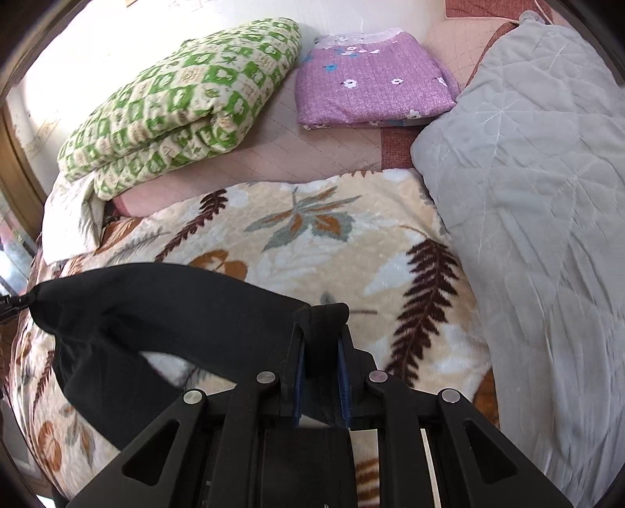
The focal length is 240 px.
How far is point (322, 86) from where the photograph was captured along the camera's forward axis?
1.012 feet

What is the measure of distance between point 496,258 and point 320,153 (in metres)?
0.327

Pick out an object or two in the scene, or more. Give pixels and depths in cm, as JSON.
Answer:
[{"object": "folded purple cloth", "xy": [371, 81], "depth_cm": 29.0}, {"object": "pants", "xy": [164, 301], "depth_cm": 18.6}]

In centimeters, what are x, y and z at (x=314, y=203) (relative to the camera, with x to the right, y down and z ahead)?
(-0.7, -10.2, 36.7)

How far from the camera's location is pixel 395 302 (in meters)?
0.241

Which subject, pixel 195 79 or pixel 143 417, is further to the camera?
pixel 195 79

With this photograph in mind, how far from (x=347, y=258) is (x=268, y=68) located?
0.322 meters

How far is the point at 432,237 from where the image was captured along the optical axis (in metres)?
0.282

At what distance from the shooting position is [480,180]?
19.0cm

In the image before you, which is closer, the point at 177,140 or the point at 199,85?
the point at 199,85

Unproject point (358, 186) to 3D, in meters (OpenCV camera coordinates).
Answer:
(0.066, -0.135, 0.377)

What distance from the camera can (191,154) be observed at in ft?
1.092

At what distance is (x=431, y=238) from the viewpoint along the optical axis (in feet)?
0.921

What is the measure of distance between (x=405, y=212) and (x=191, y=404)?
0.328 m

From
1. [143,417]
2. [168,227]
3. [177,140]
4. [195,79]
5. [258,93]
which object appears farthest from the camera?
[168,227]

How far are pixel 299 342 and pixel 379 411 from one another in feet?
0.150

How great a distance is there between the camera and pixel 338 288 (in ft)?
0.860

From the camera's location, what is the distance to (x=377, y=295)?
0.818ft
